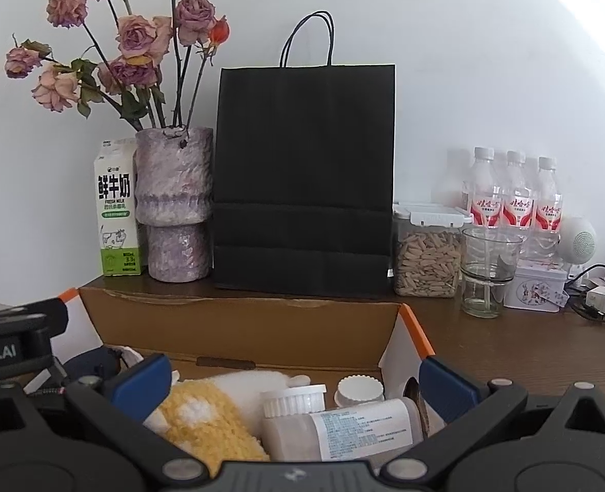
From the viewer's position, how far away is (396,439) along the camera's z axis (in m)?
0.184

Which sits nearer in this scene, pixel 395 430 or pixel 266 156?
pixel 395 430

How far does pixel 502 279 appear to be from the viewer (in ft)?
1.519

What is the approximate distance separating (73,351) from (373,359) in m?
0.289

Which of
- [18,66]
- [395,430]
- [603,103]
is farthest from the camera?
[603,103]

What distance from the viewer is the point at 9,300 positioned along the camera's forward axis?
777mm

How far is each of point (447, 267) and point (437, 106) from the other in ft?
0.859

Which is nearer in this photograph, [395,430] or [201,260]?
[395,430]

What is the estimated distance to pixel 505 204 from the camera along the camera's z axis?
542 mm

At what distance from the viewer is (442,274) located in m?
0.521

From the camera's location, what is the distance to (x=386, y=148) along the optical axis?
0.478 metres

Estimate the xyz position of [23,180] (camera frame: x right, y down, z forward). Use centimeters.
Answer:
(-63.2, -15.9, 69.1)

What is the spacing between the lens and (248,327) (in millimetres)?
338

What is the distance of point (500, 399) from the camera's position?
0.250 ft

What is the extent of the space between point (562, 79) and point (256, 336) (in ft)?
2.165

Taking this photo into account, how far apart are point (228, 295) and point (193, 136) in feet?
0.781

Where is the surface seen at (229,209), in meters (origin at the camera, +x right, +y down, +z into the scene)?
(-0.103, -0.053, 0.534)

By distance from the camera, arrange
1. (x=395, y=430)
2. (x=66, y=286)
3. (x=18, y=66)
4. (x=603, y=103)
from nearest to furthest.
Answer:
1. (x=395, y=430)
2. (x=18, y=66)
3. (x=603, y=103)
4. (x=66, y=286)

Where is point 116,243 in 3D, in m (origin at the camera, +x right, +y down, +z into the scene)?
(-0.311, -0.006, 0.587)

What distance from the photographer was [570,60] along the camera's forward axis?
1.653ft

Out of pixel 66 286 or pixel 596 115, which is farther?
pixel 66 286

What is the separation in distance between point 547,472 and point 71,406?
9.8cm

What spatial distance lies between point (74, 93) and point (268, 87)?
28.7 centimetres
